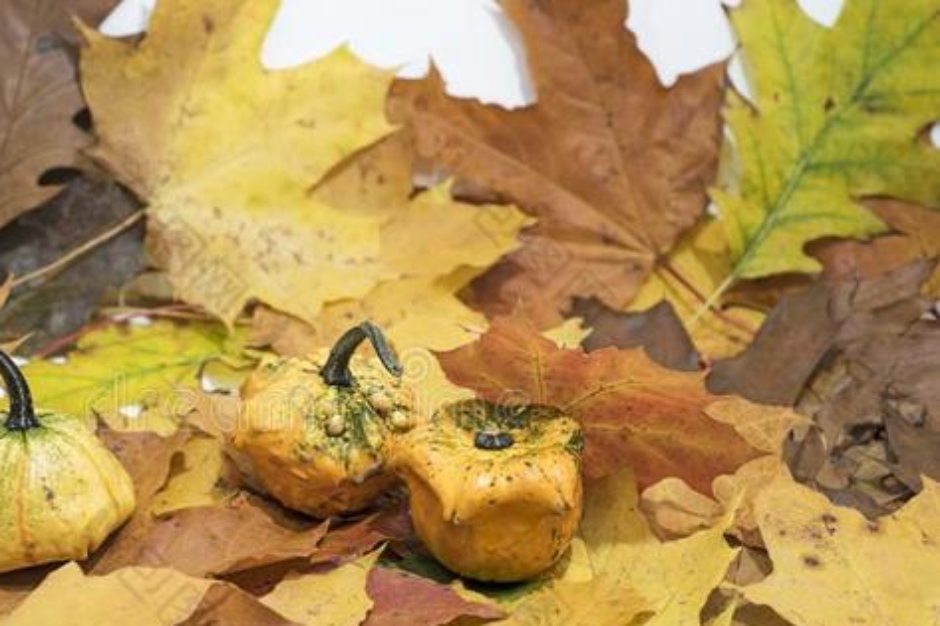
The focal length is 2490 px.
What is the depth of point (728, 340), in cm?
104.7
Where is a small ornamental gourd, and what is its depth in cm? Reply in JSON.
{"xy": [24, 485], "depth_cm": 85.3}
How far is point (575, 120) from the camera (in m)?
1.06
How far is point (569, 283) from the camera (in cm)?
105.6
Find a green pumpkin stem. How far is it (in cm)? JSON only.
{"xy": [8, 380], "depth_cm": 86.0}
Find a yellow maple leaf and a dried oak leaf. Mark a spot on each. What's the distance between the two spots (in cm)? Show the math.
Yellow maple leaf: pixel (136, 372), depth ~ 100.2 cm
Dried oak leaf: pixel (607, 404), depth ~ 88.3 cm
Offset across the image ~ 17.7 cm
Depth offset = 100.2 - 88.3 = 11.9 cm
Distance = sqrt(offset across the image**2 + depth offset**2) = sqrt(17.7**2 + 11.9**2) = 21.3 cm
